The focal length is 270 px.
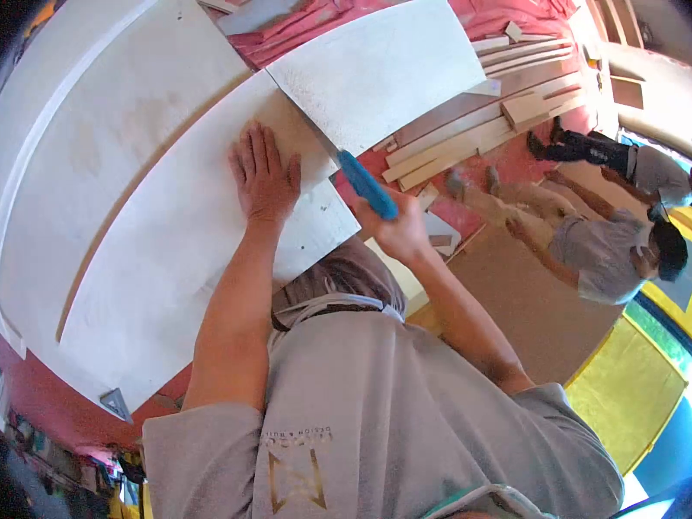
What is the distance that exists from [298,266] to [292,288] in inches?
2.15

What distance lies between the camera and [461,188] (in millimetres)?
1552

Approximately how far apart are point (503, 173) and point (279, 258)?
1685 mm

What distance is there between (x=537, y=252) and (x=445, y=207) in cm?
70.2

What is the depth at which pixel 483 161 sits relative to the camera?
1.498 metres

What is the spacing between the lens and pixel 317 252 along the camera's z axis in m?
0.602

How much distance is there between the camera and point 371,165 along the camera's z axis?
1.295 m

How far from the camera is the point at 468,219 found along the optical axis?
1.672m

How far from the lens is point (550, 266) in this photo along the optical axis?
961mm

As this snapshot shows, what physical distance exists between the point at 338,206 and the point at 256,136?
22.6cm

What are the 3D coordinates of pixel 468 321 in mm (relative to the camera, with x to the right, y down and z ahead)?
(181, 92, 360)

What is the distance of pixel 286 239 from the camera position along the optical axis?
0.567 m

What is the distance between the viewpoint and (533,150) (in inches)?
60.61

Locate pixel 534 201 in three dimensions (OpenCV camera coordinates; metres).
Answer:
(1.211, -0.386, 1.378)

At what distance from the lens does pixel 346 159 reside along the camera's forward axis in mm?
364

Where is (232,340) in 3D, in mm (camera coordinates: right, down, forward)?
(-130, 90, 273)

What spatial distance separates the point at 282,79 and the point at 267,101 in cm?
4.8
